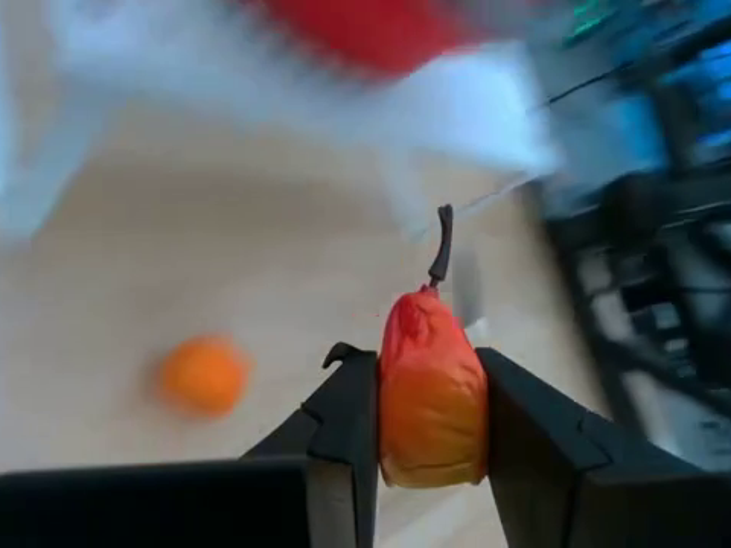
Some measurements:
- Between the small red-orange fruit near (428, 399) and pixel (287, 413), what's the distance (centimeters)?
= 23.1
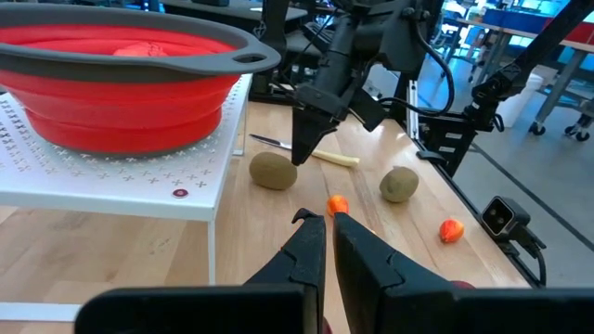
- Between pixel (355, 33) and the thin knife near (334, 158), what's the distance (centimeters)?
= 22.7
